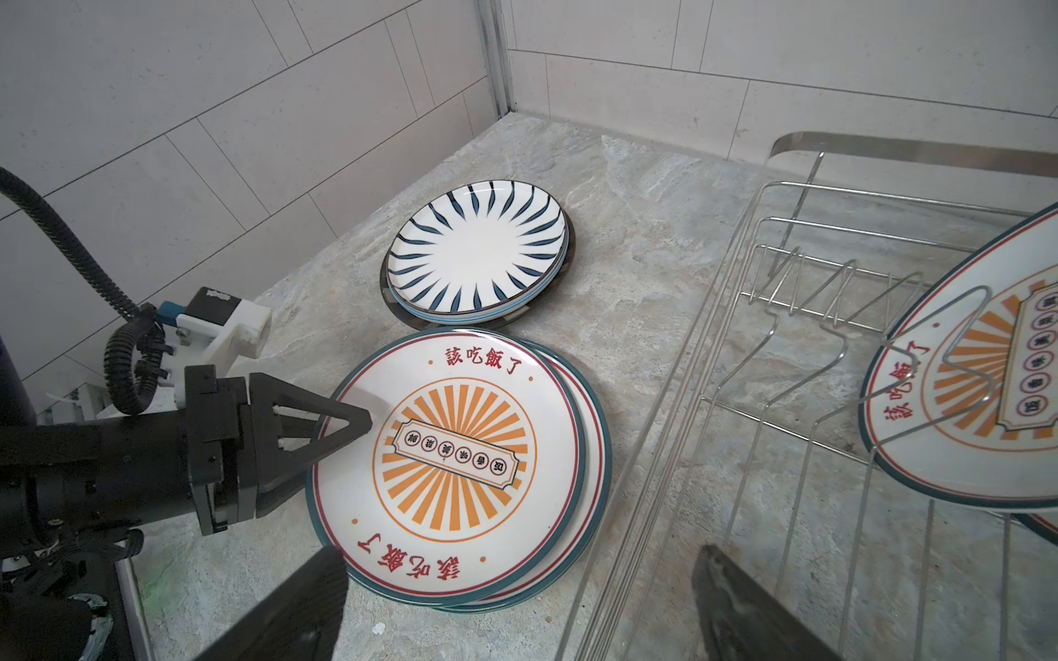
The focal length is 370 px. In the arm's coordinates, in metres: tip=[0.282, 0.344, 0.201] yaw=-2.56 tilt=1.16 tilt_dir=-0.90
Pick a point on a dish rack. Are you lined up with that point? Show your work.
Dish rack: at (920, 574)
Where the gripper would land if lowered straight down: (561, 632)
Error right in the picture ≈ 0.214 m
Error up in the picture ≈ 0.021 m
Picture right, in the arm's axes = (cos(yaw), sin(yaw)) = (cos(-2.56), sin(-2.56)) = (-0.836, -0.549)
Picture up, in the arm's axes = (-sin(yaw), cos(yaw)) = (0.549, -0.836)
Move = error right × picture right + error up × picture up = 0.214 × (-0.836, -0.549) + 0.021 × (0.549, -0.836) = (-0.167, -0.135) m
Goal = tip + move = (0.282, 0.344) + (-0.167, -0.135) = (0.115, 0.209) m
Distance to move = √((-0.167)² + (-0.135)²) = 0.215 m
Lined up (within 0.02 m)? 0.215 ≥ 0.02, so no
